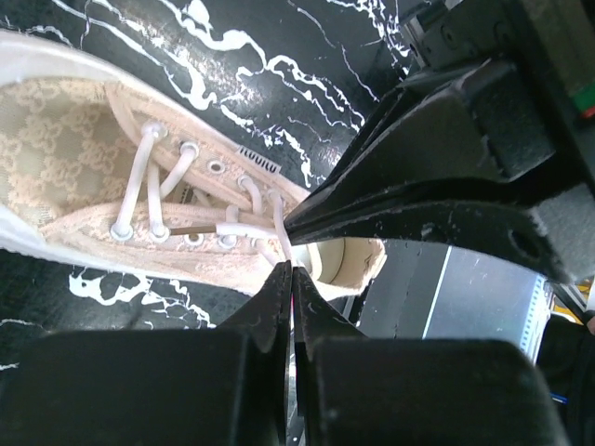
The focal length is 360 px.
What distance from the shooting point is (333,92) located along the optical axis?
0.993 ft

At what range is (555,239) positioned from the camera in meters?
0.072

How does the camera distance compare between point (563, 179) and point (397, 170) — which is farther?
point (397, 170)

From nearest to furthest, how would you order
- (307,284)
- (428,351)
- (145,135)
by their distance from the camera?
(428,351)
(307,284)
(145,135)

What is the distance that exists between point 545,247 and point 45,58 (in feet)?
0.581

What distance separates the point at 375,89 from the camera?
33.5 centimetres

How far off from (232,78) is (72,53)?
0.362 feet

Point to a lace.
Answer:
(281, 228)

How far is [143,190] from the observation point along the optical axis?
16.0 centimetres

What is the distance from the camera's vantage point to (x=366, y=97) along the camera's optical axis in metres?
0.329

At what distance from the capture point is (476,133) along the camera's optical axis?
0.070 meters

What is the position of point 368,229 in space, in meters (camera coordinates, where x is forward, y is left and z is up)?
(0.132, -0.025, -0.001)

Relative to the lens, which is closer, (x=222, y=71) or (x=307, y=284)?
(x=307, y=284)

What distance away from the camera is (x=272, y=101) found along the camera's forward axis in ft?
0.870

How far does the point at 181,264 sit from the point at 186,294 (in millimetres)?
72

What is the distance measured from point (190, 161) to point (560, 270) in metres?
0.144

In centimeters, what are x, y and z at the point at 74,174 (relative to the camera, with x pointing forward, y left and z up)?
(16.1, 10.0, 2.3)

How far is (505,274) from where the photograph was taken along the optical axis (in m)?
0.562
